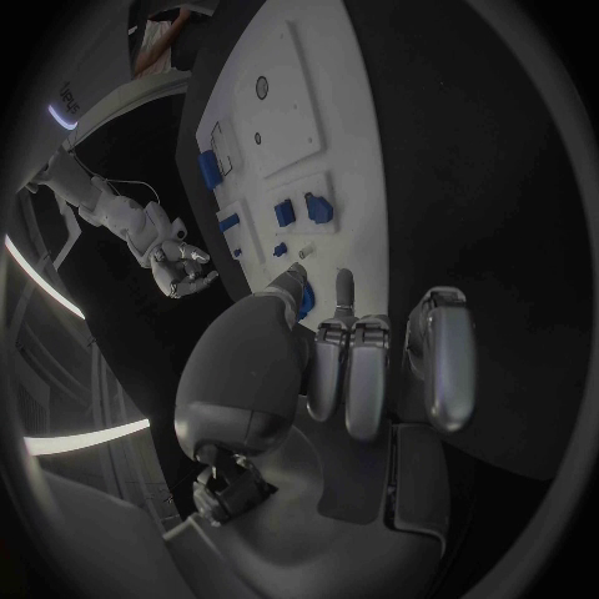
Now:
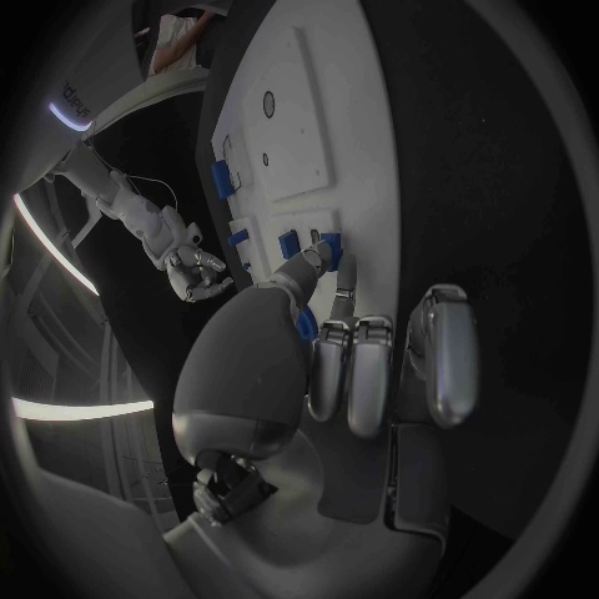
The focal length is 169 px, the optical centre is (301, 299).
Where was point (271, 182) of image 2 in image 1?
[264, 159]
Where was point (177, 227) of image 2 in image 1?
[161, 222]
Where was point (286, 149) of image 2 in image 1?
[279, 124]
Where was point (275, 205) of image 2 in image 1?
[267, 181]
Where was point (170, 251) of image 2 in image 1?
[154, 247]
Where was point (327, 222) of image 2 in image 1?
[321, 183]
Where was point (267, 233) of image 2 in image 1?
[259, 212]
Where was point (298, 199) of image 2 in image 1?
[291, 170]
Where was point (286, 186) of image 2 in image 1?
[279, 159]
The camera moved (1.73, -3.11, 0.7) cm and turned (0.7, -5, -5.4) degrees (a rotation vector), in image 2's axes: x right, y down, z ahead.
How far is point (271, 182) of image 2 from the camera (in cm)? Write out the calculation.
Same point in image 1: (264, 159)
Lens distortion: too large to triangulate
Estimated depth ≈ 17.4 cm
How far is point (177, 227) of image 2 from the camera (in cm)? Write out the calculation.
Same point in image 1: (161, 222)
Lens distortion: too large to triangulate
Estimated depth ≈ 33.4 cm
